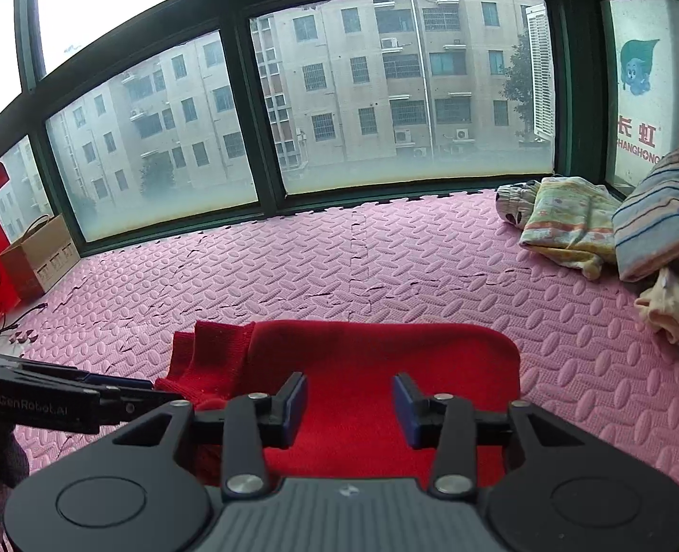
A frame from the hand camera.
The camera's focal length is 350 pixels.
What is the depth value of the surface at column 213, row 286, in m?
Roughly 0.468 m from the viewpoint.
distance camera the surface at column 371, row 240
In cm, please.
Looks like 49.9 cm.
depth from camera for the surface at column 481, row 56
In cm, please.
Around 52.5 cm.
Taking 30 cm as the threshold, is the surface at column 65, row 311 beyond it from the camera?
yes
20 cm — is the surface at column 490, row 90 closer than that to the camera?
no
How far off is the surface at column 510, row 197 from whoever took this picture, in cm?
44.9 cm or so.
